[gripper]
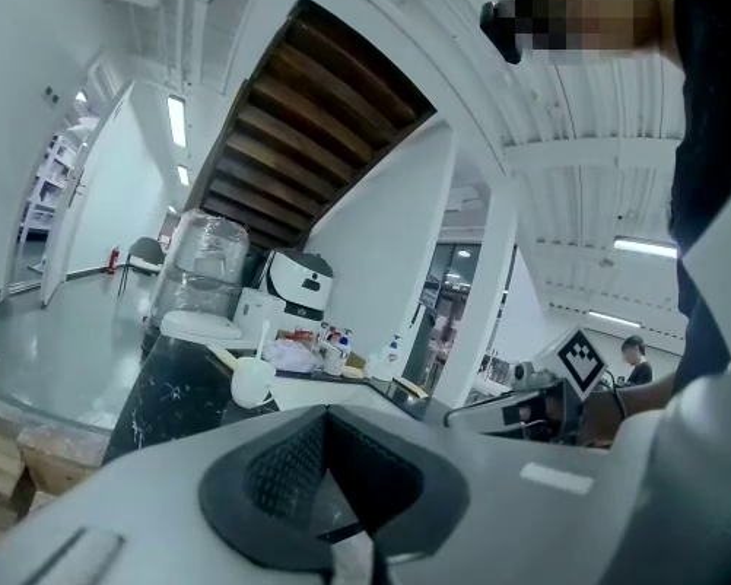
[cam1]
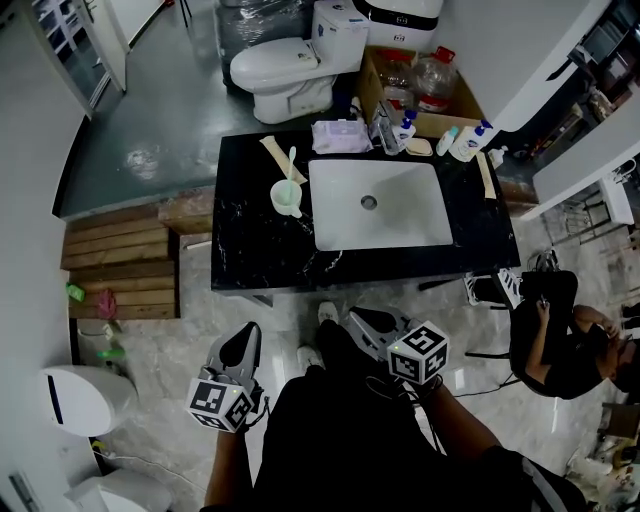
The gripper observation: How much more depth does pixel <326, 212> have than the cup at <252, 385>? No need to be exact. approximately 2.0 metres
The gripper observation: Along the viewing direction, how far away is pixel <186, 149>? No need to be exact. approximately 2.6 metres
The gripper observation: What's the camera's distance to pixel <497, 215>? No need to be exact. approximately 2.0 metres
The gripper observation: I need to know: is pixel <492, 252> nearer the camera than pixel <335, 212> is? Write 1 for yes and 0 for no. 1
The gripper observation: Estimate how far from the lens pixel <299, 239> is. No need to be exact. approximately 2.7 metres
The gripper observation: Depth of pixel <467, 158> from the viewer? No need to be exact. approximately 1.8 metres
